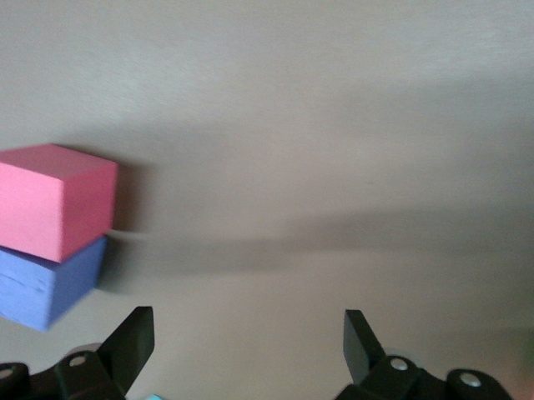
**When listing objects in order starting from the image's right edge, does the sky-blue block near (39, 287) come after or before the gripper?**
after

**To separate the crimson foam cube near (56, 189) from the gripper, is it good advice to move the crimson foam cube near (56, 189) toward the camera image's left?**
yes

